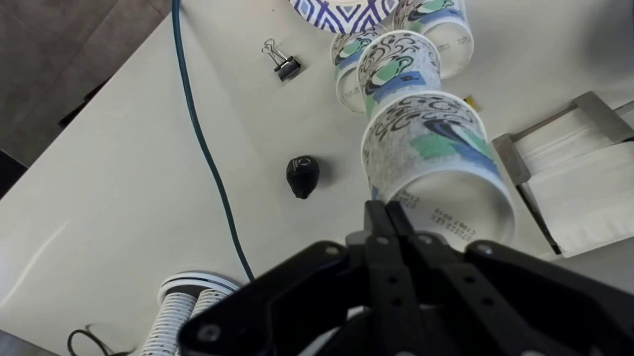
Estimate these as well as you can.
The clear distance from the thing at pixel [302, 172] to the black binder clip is 136 mm.
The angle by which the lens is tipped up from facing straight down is 39°.
